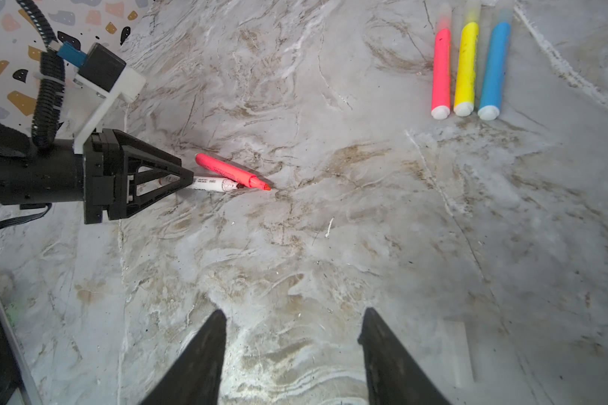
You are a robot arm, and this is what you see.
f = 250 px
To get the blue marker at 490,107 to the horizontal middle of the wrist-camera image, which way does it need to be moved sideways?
left
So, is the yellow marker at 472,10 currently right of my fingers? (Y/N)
Y
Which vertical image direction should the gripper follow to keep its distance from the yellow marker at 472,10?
down
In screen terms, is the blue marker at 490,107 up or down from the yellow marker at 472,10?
down
